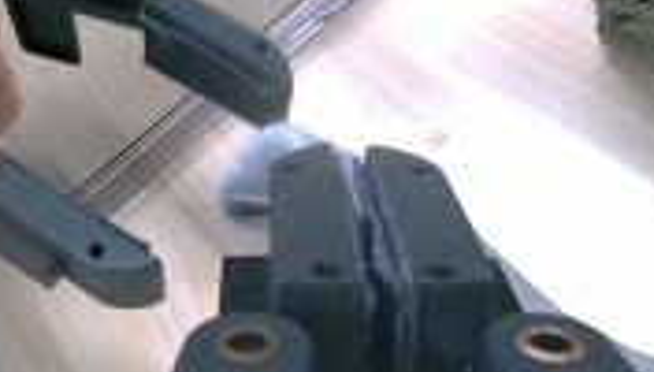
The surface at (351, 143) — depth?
The surface at (351, 143) sits about 24.8 centimetres away.
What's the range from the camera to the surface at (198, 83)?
18.7 centimetres, roughly.
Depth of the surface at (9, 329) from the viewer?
It's about 25.9 centimetres away.
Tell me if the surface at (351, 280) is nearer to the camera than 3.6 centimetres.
Nope
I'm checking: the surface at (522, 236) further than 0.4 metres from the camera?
Nope
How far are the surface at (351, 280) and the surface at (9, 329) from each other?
It's about 21.3 centimetres.
